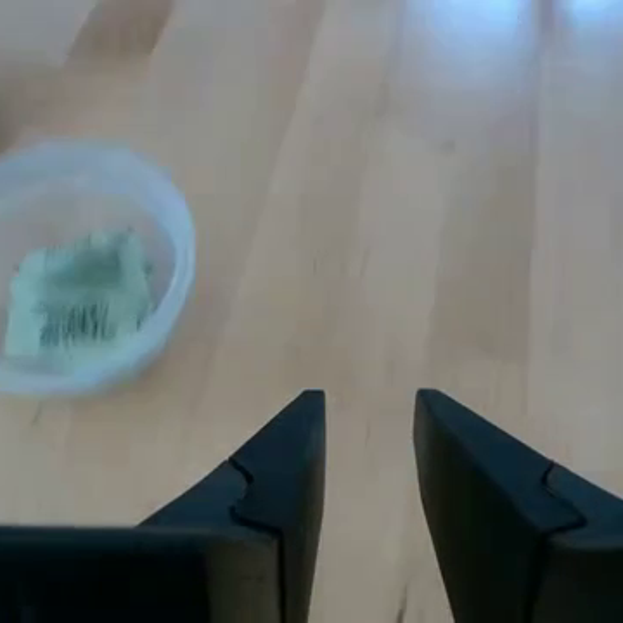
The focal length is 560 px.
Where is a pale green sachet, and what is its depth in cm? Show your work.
Location: (82, 303)
Endpoints: (9, 307), (149, 291)
Apparent size = √((149 - 9)² + (307 - 291)²) = 141 px
Real size ≈ 6.0 cm
Depth = focal length · real size / apparent size = 560 · 6.0 / 141 = 23.8 cm
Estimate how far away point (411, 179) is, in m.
0.309
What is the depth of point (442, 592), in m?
0.216
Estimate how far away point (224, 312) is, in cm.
26.4
